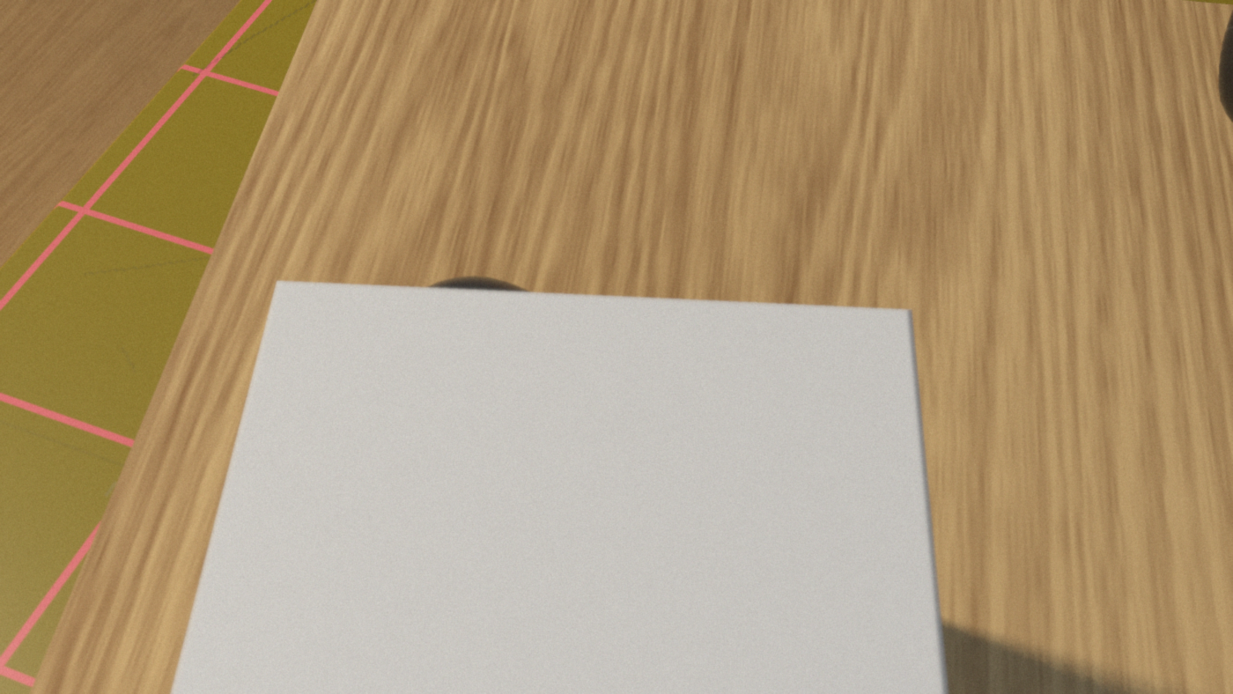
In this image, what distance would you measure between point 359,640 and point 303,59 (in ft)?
0.727

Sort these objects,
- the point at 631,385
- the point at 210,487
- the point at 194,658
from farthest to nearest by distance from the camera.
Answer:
the point at 210,487, the point at 631,385, the point at 194,658

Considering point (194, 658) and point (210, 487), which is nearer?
point (194, 658)

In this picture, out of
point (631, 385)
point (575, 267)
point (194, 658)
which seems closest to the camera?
point (194, 658)

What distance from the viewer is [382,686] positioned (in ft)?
0.615

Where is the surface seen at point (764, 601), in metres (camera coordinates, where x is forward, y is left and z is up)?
(0.196, -0.018, -0.032)

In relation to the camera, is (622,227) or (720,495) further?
(622,227)

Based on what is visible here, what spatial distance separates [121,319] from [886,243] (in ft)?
0.537

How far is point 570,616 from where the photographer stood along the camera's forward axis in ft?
0.636

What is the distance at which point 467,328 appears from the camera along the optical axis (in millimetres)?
224

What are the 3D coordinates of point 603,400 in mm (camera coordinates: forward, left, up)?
(216, 2, -7)

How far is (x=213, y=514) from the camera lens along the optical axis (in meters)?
0.296

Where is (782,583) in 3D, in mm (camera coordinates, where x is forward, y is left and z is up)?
(197, -21, -30)

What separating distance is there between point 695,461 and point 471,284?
0.283ft

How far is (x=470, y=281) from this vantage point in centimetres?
28.4

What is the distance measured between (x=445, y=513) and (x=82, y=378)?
14.3cm

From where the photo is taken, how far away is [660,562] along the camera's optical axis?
0.199m

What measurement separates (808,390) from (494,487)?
0.150 ft

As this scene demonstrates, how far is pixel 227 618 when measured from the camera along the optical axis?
193 mm

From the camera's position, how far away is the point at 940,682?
18.9cm

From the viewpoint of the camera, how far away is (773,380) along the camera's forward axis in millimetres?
219

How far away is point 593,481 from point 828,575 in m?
0.033
